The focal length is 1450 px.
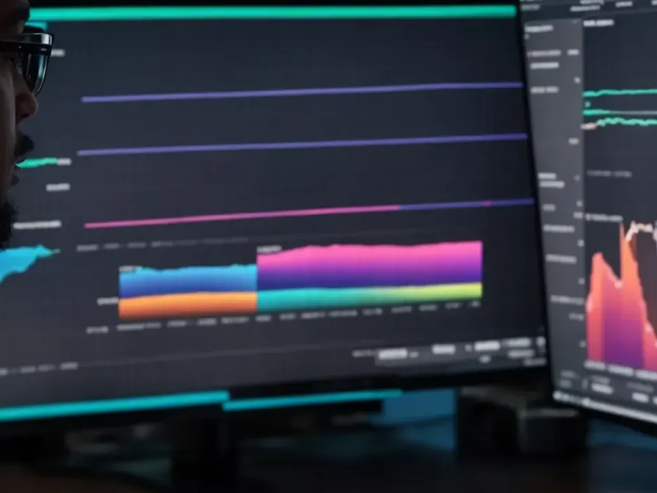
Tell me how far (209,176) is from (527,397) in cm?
49

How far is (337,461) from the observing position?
1.72m

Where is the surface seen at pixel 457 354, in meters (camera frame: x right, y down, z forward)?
(0.15, 0.13, 1.71)

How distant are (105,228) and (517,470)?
55 cm

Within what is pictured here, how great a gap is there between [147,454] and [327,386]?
0.25 meters

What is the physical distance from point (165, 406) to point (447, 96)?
1.59 feet

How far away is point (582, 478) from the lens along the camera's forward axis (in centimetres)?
165

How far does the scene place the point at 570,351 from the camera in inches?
64.0

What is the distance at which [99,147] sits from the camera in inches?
60.6

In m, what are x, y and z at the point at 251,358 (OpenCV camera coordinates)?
(-0.08, 0.12, 1.61)

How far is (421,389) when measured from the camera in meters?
1.69

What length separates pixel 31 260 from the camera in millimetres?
1515

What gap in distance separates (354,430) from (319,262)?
322mm

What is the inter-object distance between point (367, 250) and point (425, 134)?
0.15 m

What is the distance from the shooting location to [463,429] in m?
1.81

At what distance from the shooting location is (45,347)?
59.9 inches

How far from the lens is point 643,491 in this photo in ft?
5.21

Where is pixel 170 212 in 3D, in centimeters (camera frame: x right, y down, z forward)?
(-17, -4, 157)
